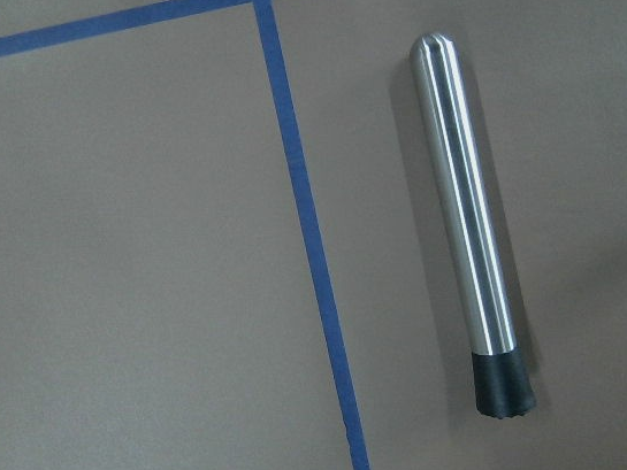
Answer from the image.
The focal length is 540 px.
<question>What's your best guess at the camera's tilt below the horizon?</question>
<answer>83 deg.</answer>
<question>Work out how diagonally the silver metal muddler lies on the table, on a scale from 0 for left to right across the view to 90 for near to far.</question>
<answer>77 deg.</answer>
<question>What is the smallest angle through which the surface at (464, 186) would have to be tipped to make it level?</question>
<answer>2 deg.</answer>
